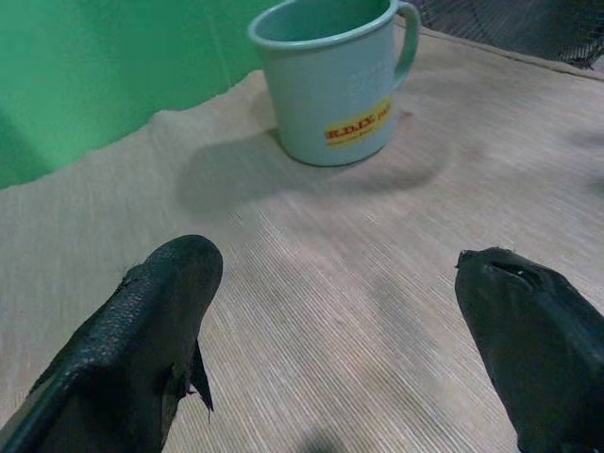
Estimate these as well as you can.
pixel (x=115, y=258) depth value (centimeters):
22.6
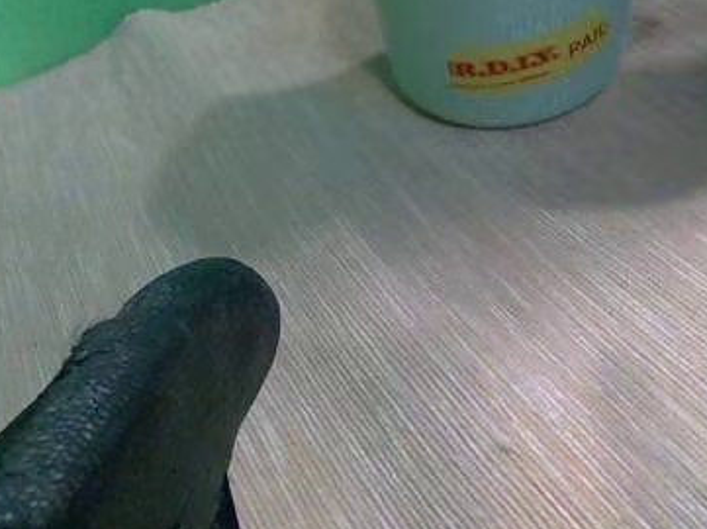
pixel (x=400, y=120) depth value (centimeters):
25.0
